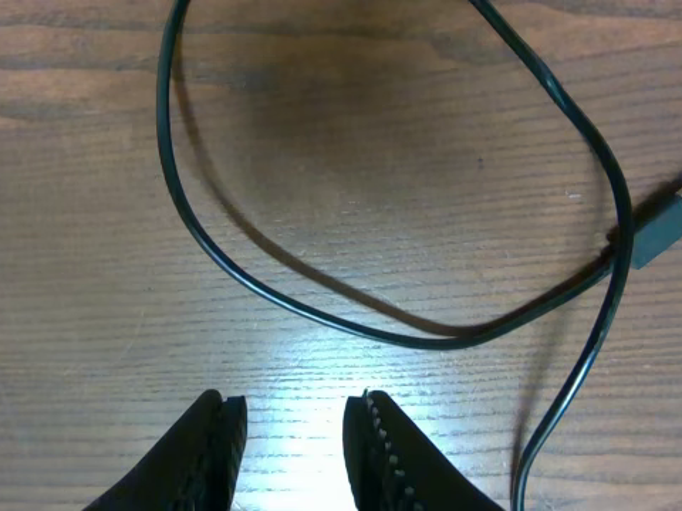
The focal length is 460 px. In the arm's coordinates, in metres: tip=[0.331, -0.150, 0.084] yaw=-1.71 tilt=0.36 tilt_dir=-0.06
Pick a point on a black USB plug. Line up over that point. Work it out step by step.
Black USB plug: pixel (675, 219)
Spot straight below the gripper: (298, 318)
Gap right in the image ≈ 0.138 m
Gap up in the image ≈ 0.041 m
Image right, in the arm's axes = (cos(yaw), sin(yaw)) = (cos(-1.71), sin(-1.71)) = (-0.139, -0.990)
Image up, in the arm's axes = (-sin(yaw), cos(yaw)) = (0.990, -0.139)
Move = gap right × image right + gap up × image up = 0.138 × (-0.139, -0.990) + 0.041 × (0.990, -0.139) = (0.021, -0.142) m
New position = tip + move = (0.331, -0.150) + (0.021, -0.142) = (0.352, -0.292) m
Length of the move = √(0.021² + (-0.142)²) = 0.144 m
Lined up before the move (within 0.02 m)? 0.144 ≥ 0.02, so no
